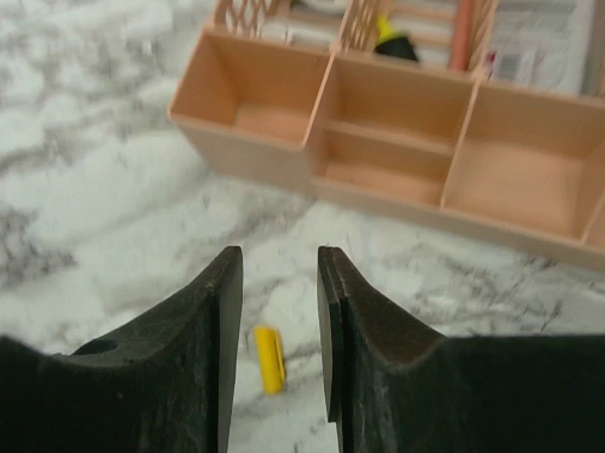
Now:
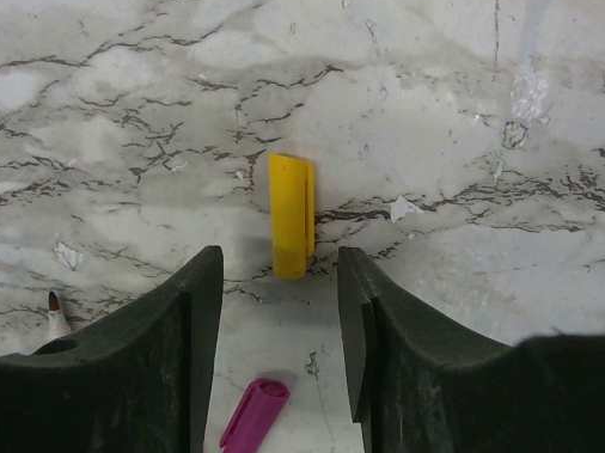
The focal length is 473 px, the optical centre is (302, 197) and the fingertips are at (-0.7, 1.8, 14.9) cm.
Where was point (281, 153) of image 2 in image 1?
[260, 327]
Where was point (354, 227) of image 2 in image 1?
[304, 361]
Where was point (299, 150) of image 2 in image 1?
[269, 324]
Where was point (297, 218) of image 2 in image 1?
[272, 358]
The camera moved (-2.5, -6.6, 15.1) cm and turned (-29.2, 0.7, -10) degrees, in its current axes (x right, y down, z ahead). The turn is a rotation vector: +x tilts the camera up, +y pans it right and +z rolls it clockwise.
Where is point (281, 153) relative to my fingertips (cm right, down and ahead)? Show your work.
In image 1: (260, 327)
Lens distortion: small
Corrected for the turn = (260, 327) rotated by (29.2, -0.7, 10) degrees = (254, 72)
Shift in y = 72 − 153 = -81 px
Pixels from centre = 72 − 197 = -125 px
Depth = (focal length × move down − pixels from centre × move ahead) / shift = (473 × (-6.6) − (-125) × 15.1) / (-81) = (-3121.8 − (-1887.5)) / (-81) = -1234.3 / (-81) = 15.2 cm
Right of the camera = (x − centre x) × depth / focal length = (281 − 302) × 15.2 / 473 = -0.7 cm
Down from the camera = (y − centre y) × depth / focal length = (153 − 197) × 15.2 / 473 = -1.4 cm
From the fingertips = (right, down, depth) − fingertips = (-0.7, -1.4, 15.2) − (-0.7, 1.8, 14.9) = (0.0, -3.2, 0.3) cm
Between the fingers? no
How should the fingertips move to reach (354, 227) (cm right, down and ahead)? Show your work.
In image 1: (304, 361)
Lens distortion: small
Corrected for the turn = (304, 361) rotated by (29.2, -0.7, 10) degrees = (292, 112)
Shift in y = 112 − 227 = -115 px
Pixels from centre = 112 − 197 = -85 px
Depth = (focal length × move down − pixels from centre × move ahead) / shift = (473 × (-6.6) − (-85) × 15.1) / (-115) = (-3121.8 − (-1283.5)) / (-115) = -1838.3 / (-115) = 16.0 cm
Right of the camera = (x − centre x) × depth / focal length = (354 − 302) × 16.0 / 473 = 1.8 cm
Down from the camera = (y − centre y) × depth / focal length = (227 − 197) × 16.0 / 473 = 1.0 cm
From the fingertips = (right, down, depth) − fingertips = (1.8, 1.0, 16.0) − (-0.7, 1.8, 14.9) = (2.5, -0.8, 1.1) cm
Between the fingers? maybe
